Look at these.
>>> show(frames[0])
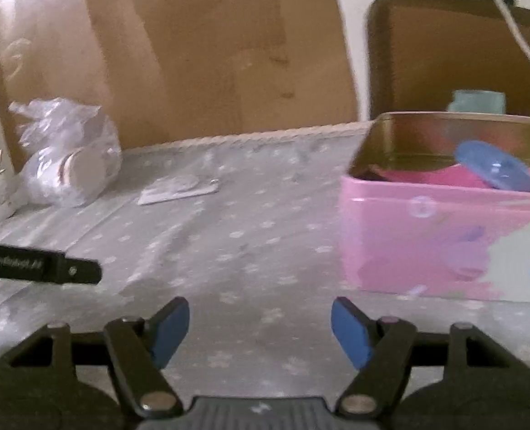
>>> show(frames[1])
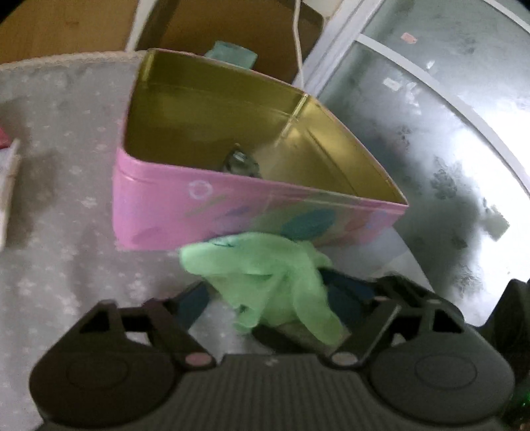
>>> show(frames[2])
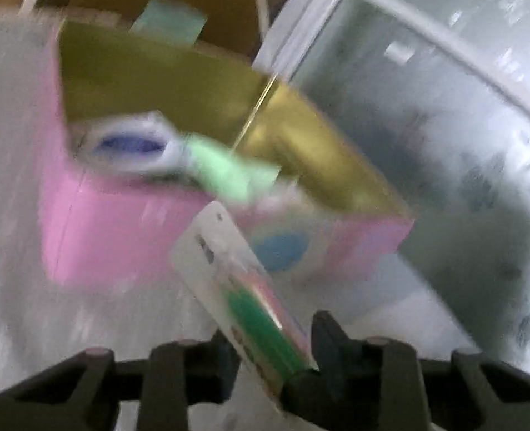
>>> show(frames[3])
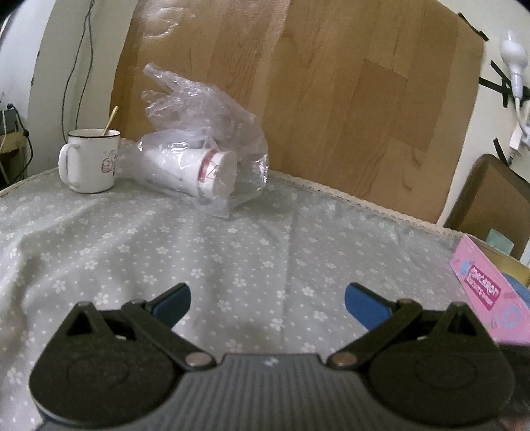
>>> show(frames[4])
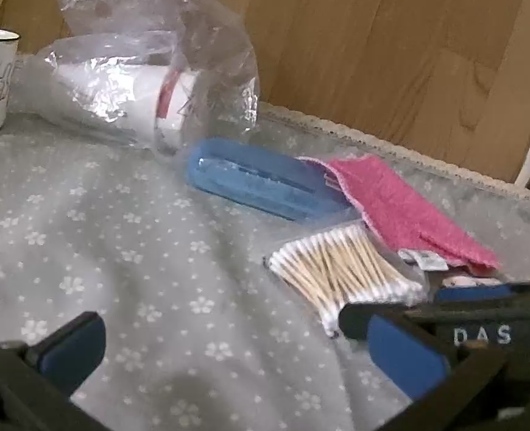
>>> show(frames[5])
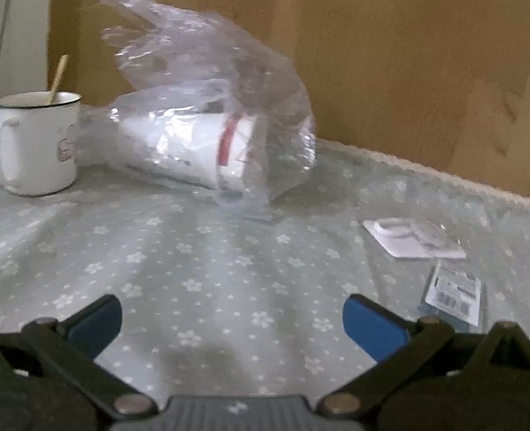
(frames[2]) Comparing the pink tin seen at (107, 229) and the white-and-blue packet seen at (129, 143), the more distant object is the white-and-blue packet.
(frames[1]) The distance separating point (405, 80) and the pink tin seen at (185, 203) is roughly 468 mm.
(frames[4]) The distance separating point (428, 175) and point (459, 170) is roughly 46 mm.
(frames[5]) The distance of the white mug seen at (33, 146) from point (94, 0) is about 259 mm.
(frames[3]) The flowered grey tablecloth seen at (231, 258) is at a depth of 243 mm.
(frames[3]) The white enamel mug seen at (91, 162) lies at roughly 261 mm from the camera.
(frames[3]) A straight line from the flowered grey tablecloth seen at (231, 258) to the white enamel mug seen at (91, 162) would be 237 mm long.
